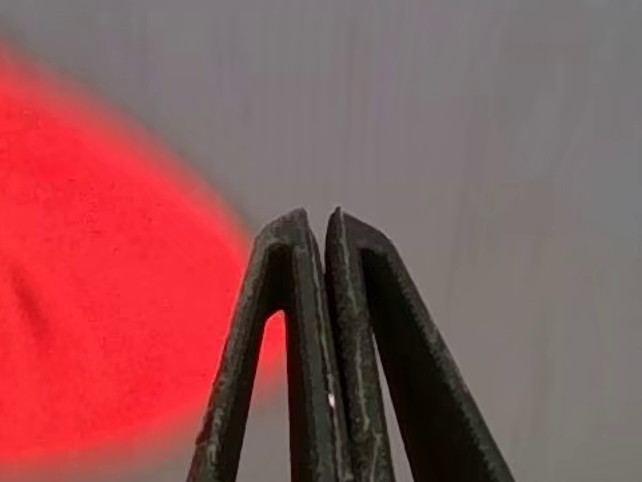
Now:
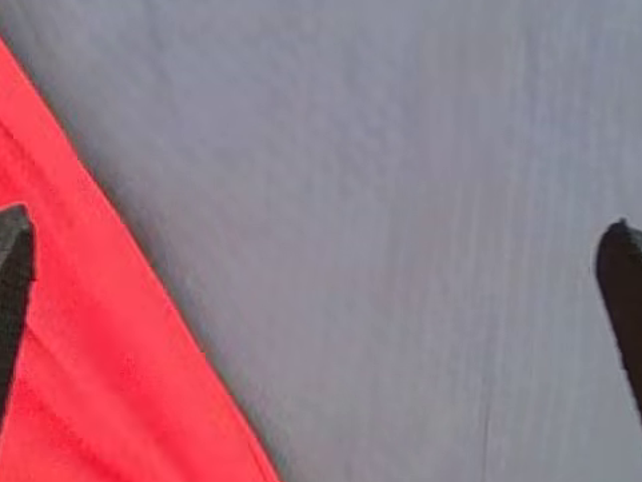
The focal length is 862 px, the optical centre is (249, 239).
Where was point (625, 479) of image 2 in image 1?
out of view
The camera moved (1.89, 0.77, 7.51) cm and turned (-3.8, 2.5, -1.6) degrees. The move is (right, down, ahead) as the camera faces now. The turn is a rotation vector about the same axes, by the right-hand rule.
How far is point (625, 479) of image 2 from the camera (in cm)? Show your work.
Match in image 1: out of view, so can't triangulate
Estimated depth ≈ 30.0 cm
